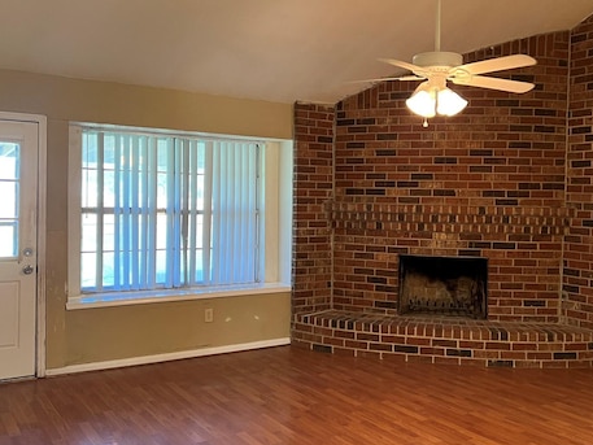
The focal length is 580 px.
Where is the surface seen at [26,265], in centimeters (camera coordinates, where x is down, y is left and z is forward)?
(30, 193, 431)

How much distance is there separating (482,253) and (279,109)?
2228 millimetres

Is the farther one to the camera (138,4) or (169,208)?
(169,208)

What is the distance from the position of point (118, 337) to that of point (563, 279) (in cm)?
378

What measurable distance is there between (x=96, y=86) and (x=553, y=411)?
12.9 ft

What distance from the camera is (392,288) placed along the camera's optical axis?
210 inches

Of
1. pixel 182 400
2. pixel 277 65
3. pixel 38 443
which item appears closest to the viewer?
pixel 38 443

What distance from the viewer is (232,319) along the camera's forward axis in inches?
204

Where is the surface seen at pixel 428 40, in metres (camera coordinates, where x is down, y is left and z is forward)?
(-1.47, -1.07, 4.64)

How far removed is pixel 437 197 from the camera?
5142 mm

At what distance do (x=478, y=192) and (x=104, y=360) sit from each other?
338 cm

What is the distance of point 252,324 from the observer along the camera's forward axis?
5263mm

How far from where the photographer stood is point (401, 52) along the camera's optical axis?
4.76m

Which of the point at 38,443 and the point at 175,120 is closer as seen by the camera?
the point at 38,443

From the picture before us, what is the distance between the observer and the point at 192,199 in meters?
5.16

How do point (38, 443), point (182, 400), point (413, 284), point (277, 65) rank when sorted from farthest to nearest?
point (413, 284) > point (277, 65) > point (182, 400) > point (38, 443)

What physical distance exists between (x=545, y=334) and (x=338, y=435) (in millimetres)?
2297

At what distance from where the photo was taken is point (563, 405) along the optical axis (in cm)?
377

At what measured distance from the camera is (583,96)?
487 cm

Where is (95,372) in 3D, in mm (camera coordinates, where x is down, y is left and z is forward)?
(1127, 1503, 4507)

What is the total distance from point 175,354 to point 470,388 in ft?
7.78

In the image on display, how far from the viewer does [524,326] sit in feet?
16.2

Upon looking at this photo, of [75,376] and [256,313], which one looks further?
[256,313]
